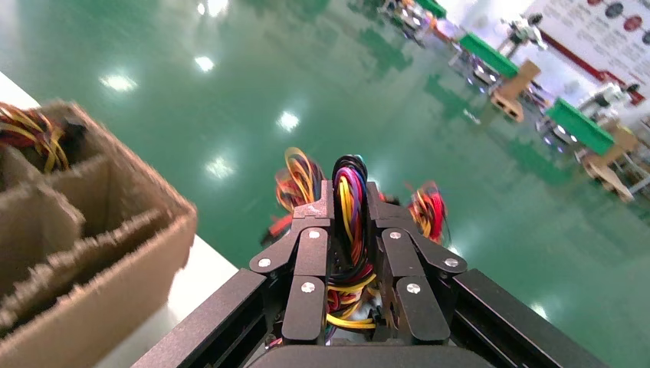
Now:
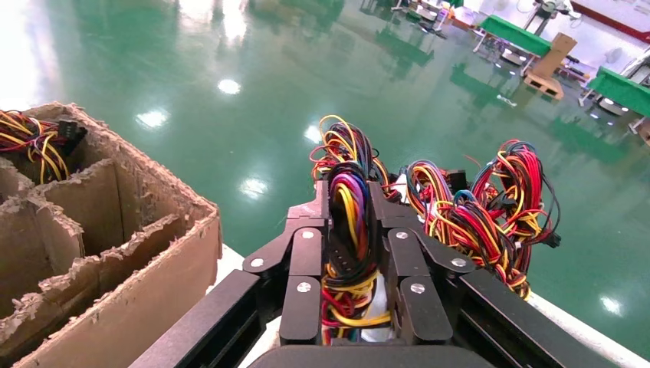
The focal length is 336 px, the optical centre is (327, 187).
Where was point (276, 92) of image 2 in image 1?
[254, 80]
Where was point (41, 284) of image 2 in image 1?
[49, 258]
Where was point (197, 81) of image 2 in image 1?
[175, 58]
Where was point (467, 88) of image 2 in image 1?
[439, 99]
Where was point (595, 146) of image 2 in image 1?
[544, 169]
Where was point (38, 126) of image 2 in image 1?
[48, 124]
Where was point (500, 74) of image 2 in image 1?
[470, 90]
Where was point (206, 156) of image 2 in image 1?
[178, 136]
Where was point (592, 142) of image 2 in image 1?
[542, 165]
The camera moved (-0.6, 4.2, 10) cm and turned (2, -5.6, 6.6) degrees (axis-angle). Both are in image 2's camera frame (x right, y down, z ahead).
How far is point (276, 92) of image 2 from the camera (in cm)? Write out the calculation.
In image 1: (254, 80)
Lens distortion: small
With the camera's turn undone = (254, 80) rotated by (-2, 5.6, -6.6) degrees = (278, 101)
Disparity in y = 101 - 92 = 9 px, too small to triangulate
Estimated depth ≈ 247.9 cm
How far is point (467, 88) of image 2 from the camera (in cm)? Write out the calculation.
In image 1: (439, 99)
Lens distortion: small
With the camera's turn undone = (439, 99) rotated by (-2, 5.6, -6.6) degrees = (465, 94)
Disparity in y = 94 - 88 = 6 px, too small to triangulate
Estimated depth ≈ 370.2 cm
